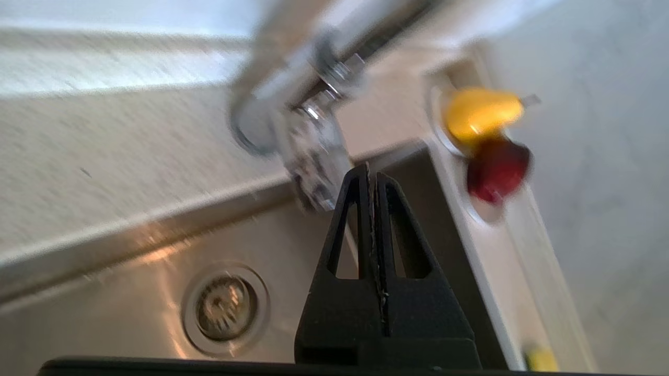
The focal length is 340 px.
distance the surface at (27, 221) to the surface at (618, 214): 58.7 centimeters
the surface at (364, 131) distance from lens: 37.2 centimeters
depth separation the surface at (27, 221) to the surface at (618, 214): 25.6 centimeters
